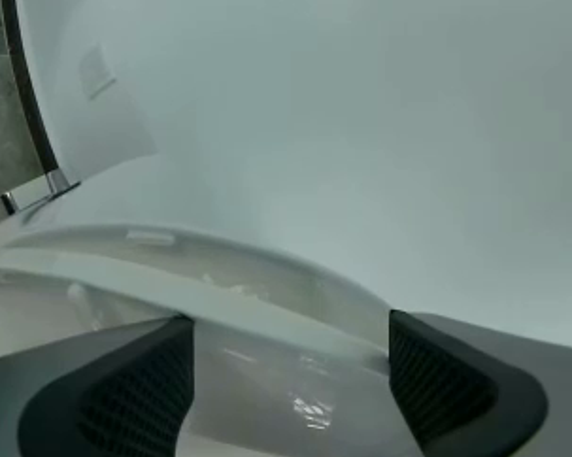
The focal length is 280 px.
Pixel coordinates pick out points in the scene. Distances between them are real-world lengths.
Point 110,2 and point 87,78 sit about 16.7 centimeters from each other.
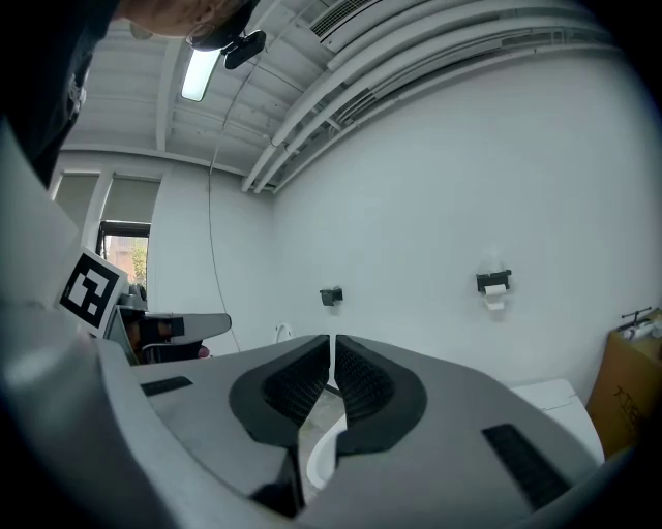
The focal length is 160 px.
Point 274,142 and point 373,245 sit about 135.9 centimeters from each other.
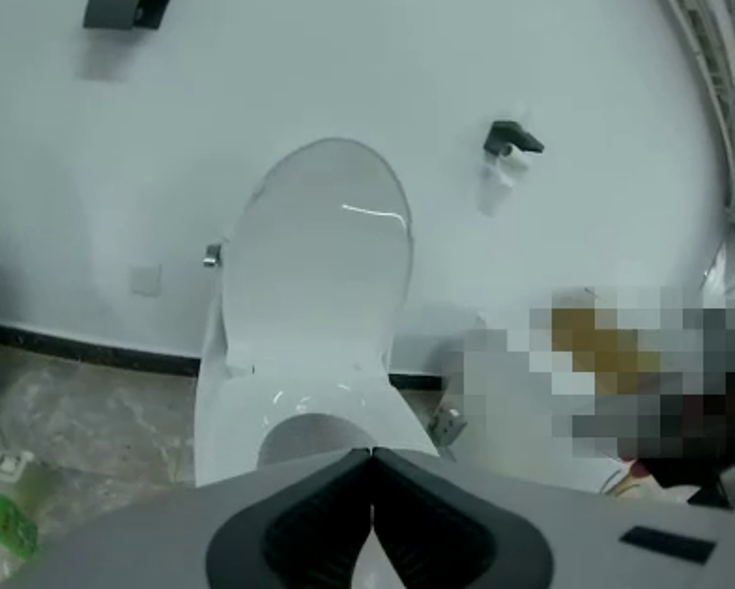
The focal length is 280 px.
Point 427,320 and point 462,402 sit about 33.5 centimeters from each other.
